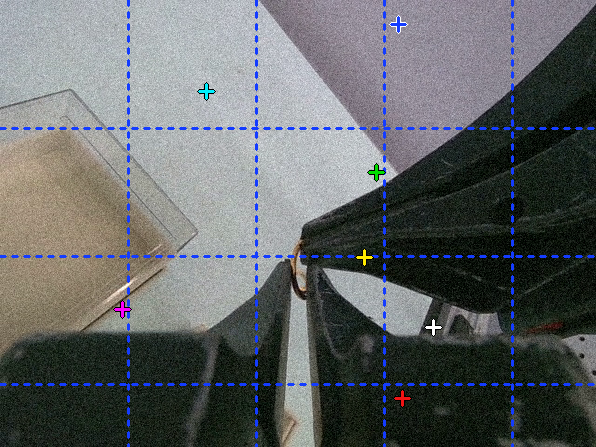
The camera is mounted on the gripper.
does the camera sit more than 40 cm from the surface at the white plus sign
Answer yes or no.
yes
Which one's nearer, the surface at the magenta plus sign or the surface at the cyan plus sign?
surface at the magenta plus sign
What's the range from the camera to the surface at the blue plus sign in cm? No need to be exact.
61
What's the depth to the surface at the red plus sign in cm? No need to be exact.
3
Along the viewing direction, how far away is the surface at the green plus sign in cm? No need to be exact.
64
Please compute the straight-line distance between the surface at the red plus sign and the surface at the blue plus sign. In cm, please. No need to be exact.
70
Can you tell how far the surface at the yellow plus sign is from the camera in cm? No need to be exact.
15
